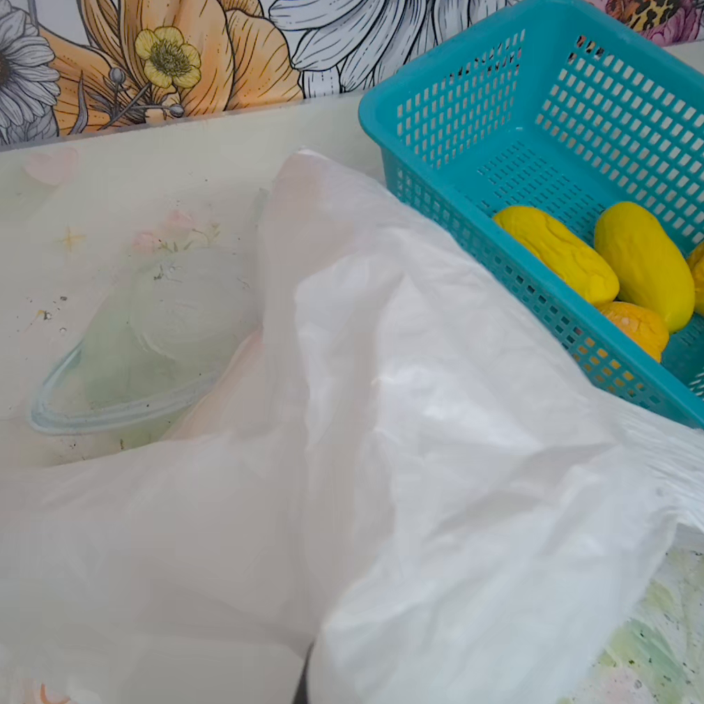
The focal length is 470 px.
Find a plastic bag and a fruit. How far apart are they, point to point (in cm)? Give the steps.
Plastic bag: pixel (407, 498), depth ≈ 7.0 cm
Fruit: pixel (635, 246), depth ≈ 39.5 cm
Difference across the image ≈ 27.6 cm
Depth difference = 39.5 − 7.0 = 32.5 cm
Distance = √(difference across the image² + depth difference²) = √(27.6² + 32.5²) = 42.6 cm
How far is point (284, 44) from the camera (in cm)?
49.4
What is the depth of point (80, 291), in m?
0.416
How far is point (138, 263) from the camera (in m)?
0.429
